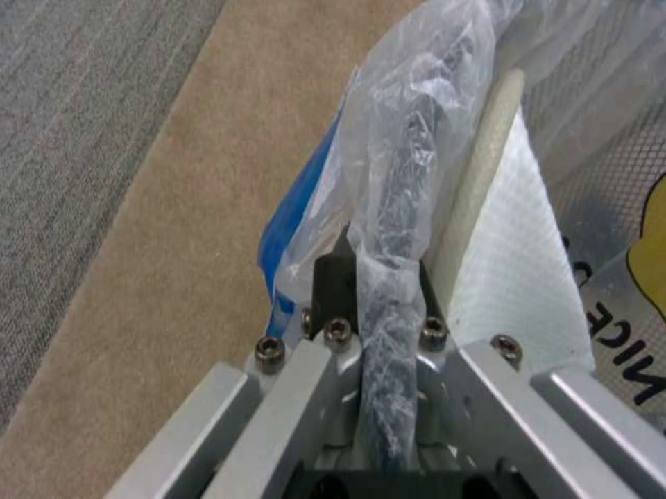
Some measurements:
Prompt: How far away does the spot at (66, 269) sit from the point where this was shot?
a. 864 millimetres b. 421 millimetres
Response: b.

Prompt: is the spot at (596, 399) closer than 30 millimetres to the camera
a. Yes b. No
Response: b.

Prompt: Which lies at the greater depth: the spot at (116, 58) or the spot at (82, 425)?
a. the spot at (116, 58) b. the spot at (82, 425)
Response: a.

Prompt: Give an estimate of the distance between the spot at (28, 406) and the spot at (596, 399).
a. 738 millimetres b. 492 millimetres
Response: b.

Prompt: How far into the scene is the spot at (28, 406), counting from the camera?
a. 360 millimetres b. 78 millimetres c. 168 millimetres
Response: a.

